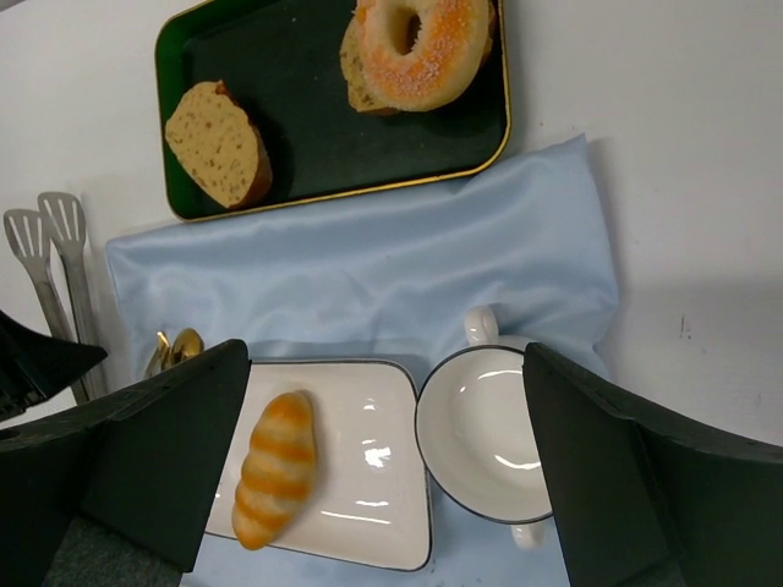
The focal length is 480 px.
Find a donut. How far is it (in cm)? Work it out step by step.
Location: (420, 70)
Opposite edges: (360, 55), (481, 55)
Apparent size = 481 - 360 = 121 px
Real size ≈ 7.4 cm
Distance = focal length * real size / apparent size = 480 * 7.4 / 121 = 29.4 cm
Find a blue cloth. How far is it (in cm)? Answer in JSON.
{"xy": [365, 275], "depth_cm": 36.2}
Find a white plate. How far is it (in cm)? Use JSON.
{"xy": [365, 516], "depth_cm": 36.2}
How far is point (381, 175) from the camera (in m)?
0.356
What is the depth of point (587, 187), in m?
0.279
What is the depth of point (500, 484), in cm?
31.1
